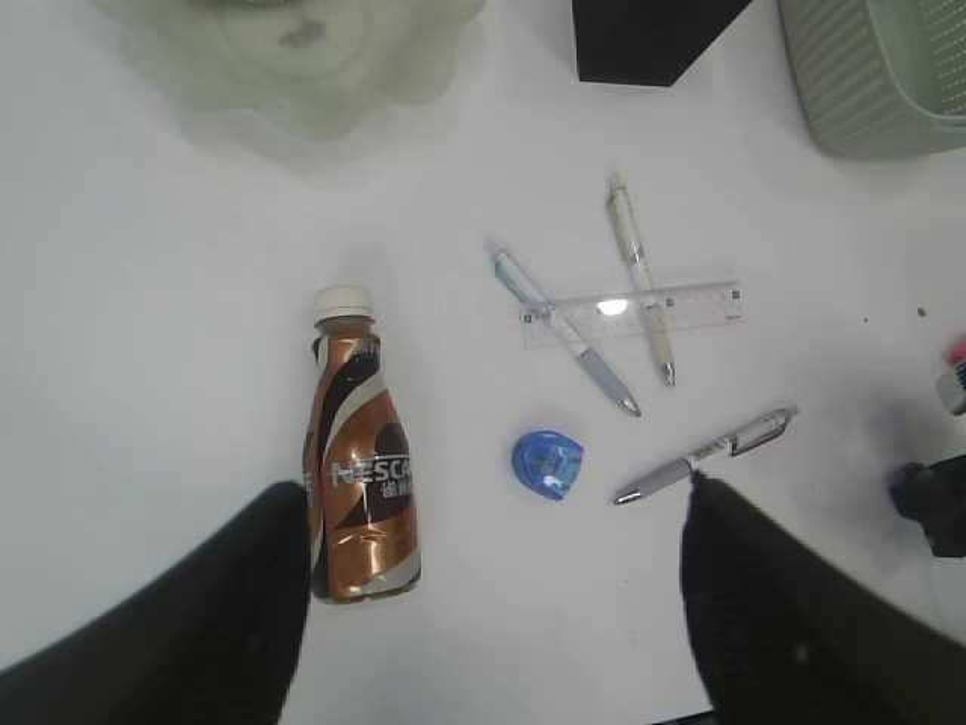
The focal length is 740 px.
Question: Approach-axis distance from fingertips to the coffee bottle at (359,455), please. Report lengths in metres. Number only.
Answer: 0.229

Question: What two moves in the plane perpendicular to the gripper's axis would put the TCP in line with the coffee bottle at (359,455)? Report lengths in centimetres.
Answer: left: 6.7 / down: 11.9

